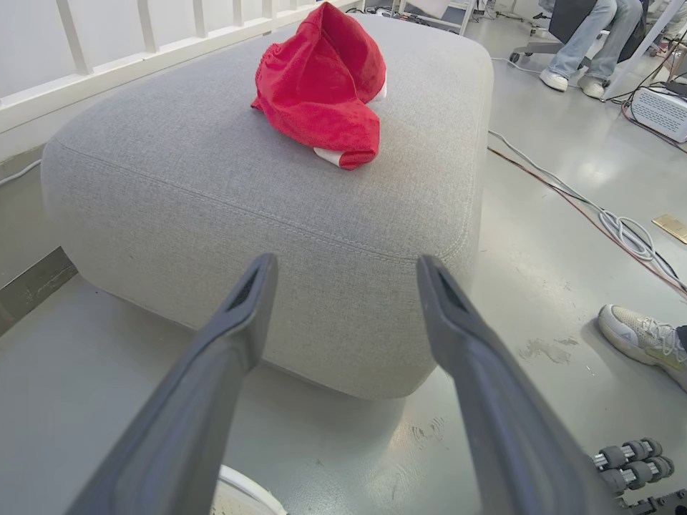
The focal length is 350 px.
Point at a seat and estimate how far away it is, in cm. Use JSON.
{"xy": [200, 186], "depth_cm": 35.9}
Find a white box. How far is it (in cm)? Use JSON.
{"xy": [671, 111], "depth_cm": 170.8}
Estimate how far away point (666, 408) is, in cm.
60.5
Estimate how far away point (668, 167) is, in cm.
147.7
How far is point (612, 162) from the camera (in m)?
1.41
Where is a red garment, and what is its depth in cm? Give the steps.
Location: (321, 94)
Endpoints: (299, 141), (363, 29)
Span in pixels = √((363 − 299)² + (141 − 29)²) = 129 px
True span ≈ 13.7 cm
Distance from the camera = focal length × true span / span in pixels = 350 × 13.7 / 129 = 37.2 cm
